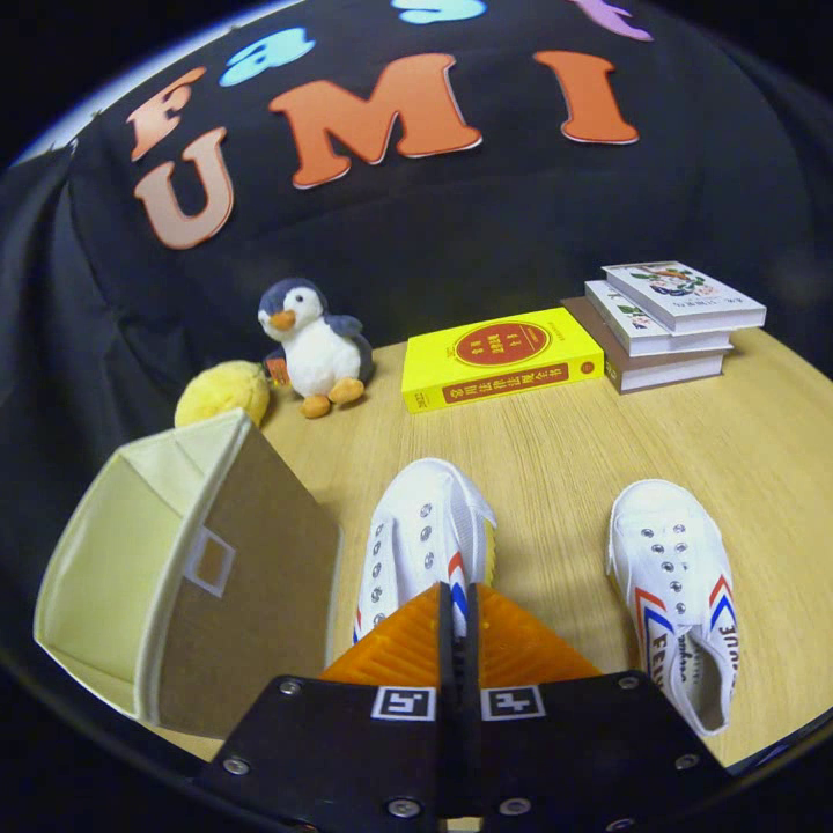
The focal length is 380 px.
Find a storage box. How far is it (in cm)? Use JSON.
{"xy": [213, 579], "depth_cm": 17.0}
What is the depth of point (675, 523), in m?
0.231
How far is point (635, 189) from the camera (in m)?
0.533
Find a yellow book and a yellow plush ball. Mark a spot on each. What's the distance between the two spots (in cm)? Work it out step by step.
Yellow book: at (502, 359), depth ≈ 49.7 cm
Yellow plush ball: at (223, 391), depth ≈ 50.3 cm
Offset in the image plane ≈ 42.0 cm
Depth offset = 50.3 − 49.7 = 0.6 cm
Total distance = √(offset in the image plane² + depth offset²) = √(42.0² + 0.6²) = 42.0 cm
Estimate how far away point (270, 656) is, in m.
0.181
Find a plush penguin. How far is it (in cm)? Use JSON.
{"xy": [311, 347], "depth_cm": 52.1}
